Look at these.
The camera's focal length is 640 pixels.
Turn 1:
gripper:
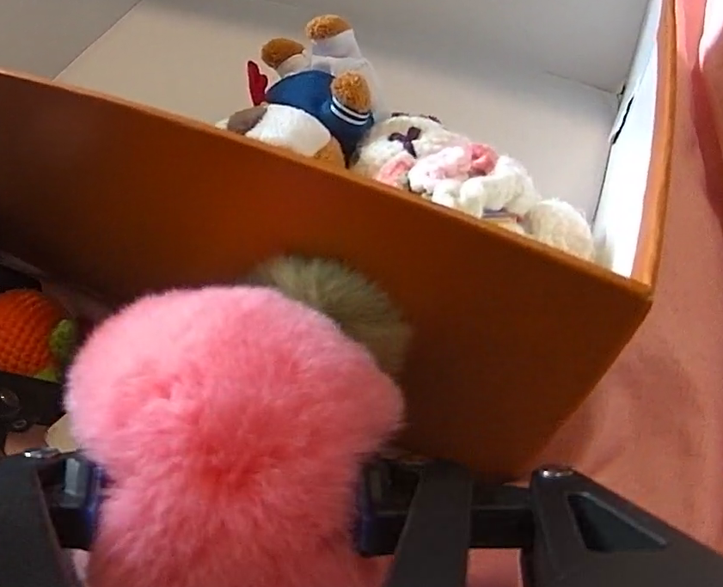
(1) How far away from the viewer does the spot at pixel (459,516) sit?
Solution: About 8.2 centimeters
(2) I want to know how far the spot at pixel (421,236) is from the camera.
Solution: About 12.5 centimeters
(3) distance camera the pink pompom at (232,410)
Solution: About 9.5 centimeters
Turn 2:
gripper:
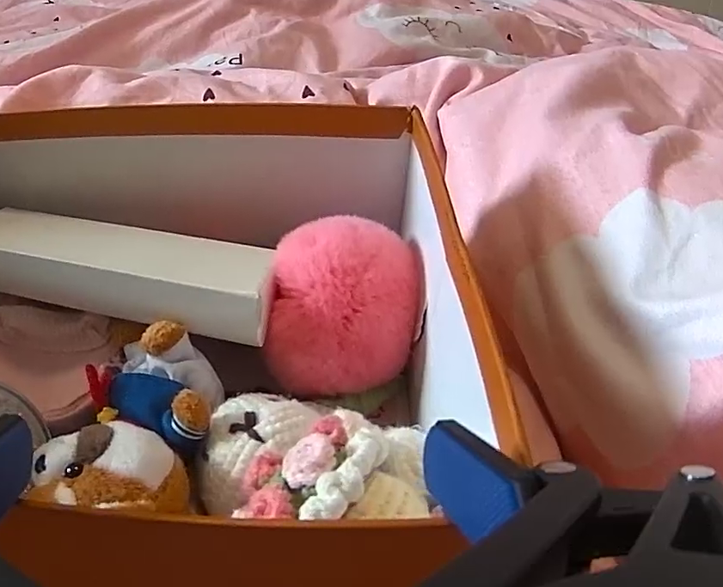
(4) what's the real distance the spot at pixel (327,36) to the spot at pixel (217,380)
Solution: About 60.1 centimeters
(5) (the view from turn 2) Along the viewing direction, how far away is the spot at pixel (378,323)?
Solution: About 26.7 centimeters
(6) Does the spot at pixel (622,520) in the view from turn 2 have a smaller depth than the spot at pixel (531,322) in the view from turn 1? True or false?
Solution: True
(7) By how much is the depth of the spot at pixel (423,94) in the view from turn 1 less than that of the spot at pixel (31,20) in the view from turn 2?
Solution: 59.8 centimeters
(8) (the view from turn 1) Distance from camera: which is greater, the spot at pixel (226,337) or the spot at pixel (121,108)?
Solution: The spot at pixel (121,108)
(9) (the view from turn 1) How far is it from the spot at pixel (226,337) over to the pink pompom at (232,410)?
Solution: About 1.6 centimeters
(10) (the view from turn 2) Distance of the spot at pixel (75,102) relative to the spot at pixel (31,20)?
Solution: About 61.8 centimeters
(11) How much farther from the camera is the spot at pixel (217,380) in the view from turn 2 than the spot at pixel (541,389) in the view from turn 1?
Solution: 11.2 centimeters
